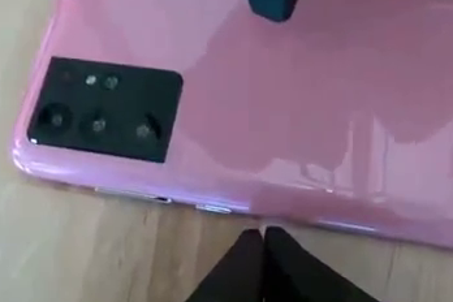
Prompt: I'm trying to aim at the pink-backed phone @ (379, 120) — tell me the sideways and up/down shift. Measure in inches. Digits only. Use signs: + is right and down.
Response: [+1.4, -1.1]

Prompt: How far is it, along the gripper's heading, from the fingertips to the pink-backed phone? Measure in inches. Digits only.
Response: 1.1

